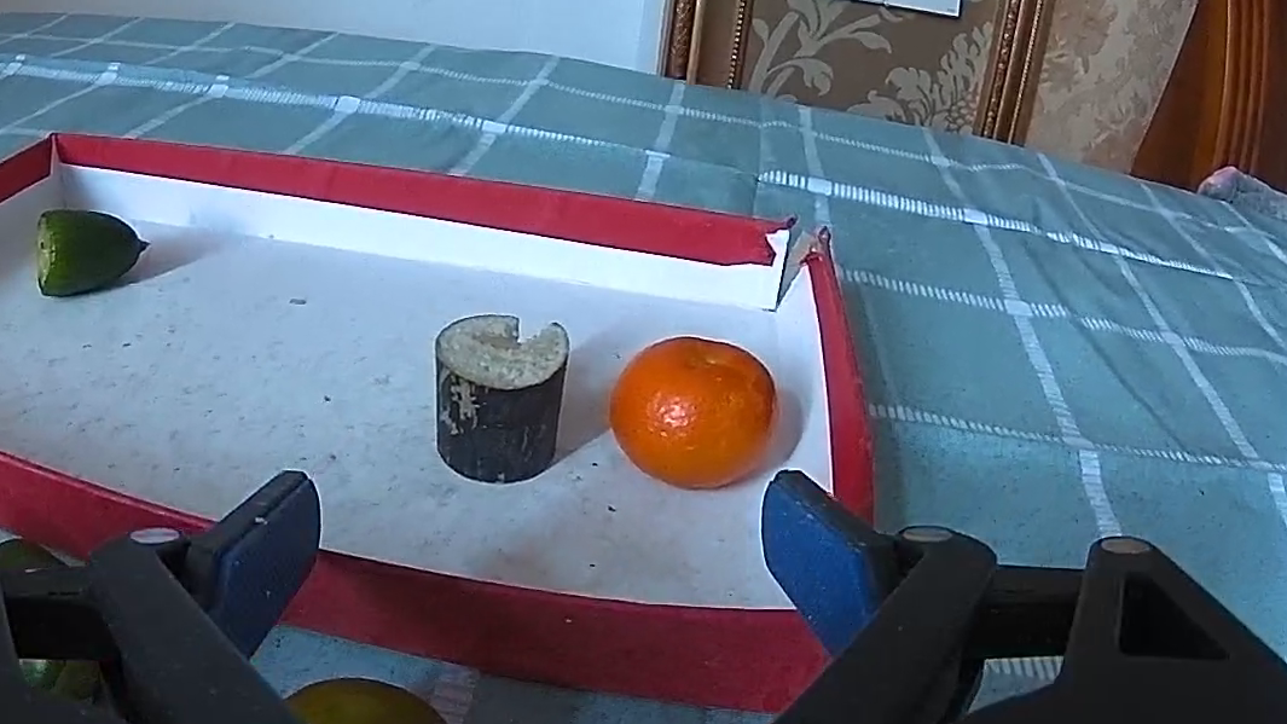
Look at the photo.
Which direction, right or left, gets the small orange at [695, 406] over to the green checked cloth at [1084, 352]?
Right.

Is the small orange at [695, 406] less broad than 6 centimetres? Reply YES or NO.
YES.

